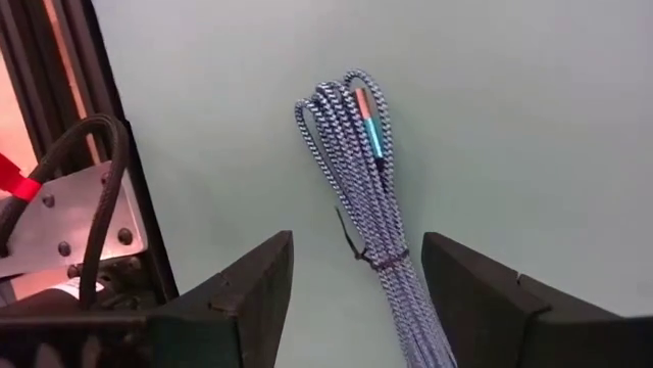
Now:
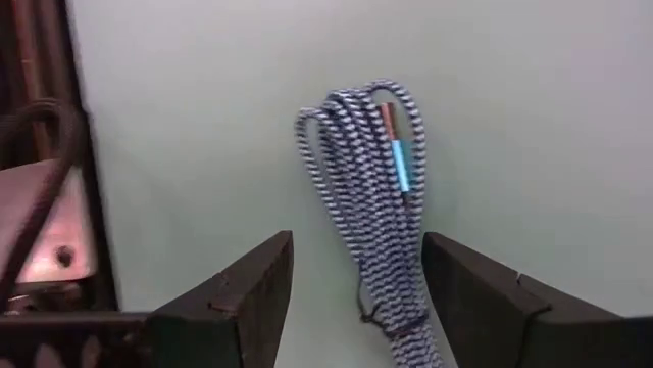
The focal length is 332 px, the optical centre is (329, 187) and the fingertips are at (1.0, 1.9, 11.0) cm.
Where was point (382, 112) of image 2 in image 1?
[356, 96]
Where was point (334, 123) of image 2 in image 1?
[319, 111]
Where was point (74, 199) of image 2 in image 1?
[127, 192]
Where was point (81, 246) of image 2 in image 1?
[135, 228]
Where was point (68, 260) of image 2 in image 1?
[127, 239]
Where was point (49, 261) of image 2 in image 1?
[114, 242]
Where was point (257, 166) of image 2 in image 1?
[268, 151]
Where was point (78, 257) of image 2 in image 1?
[134, 236]
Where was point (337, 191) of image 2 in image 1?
[331, 164]
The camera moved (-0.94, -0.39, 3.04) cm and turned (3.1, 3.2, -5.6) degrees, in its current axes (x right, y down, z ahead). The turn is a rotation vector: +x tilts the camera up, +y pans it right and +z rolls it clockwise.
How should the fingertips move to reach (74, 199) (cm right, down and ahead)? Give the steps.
In image 1: (127, 192)
Lens distortion: small
Corrected for the turn = (127, 192) rotated by (-3.1, -3.2, 5.6) degrees = (100, 189)
Disparity in x = 100 - 74 = 26 px
Pixels from centre = 100 - 329 = -229 px
Depth = (focal length · move right - pixels from centre · move ahead) / disparity = (332 · (-0.94) - (-229) · 3.04) / 26 = (-312.08 - (-696.16)) / 26 = 384.08 / 26 = 14.8 cm
Right of the camera = (x - centre x) · depth / focal length = (74 - 329) · 14.8 / 332 = -11.4 cm
Down from the camera = (y - centre y) · depth / focal length = (199 - 187) · 14.8 / 332 = 0.5 cm
From the fingertips = (right, down, depth) - fingertips = (-11.4, 0.5, 14.8) - (1.0, 1.9, 11.0) = (-12.4, -1.4, 3.8) cm
Between the fingers? no
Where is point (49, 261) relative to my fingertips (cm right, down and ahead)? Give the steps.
In image 1: (114, 242)
Lens distortion: small
Corrected for the turn = (114, 242) rotated by (-3.1, -3.2, 5.6) degrees = (79, 240)
Disparity in x = 79 - 49 = 30 px
Pixels from centre = 79 - 329 = -250 px
Depth = (focal length · move right - pixels from centre · move ahead) / disparity = (332 · (-0.94) - (-250) · 3.04) / 30 = (-312.08 - (-760)) / 30 = 447.92 / 30 = 14.9 cm
Right of the camera ≈ -12.8 cm
Down from the camera ≈ 3.4 cm
From the fingertips = (right, down, depth) - fingertips = (-12.8, 3.4, 14.9) - (1.0, 1.9, 11.0) = (-13.8, 1.5, 3.9) cm
Between the fingers? no
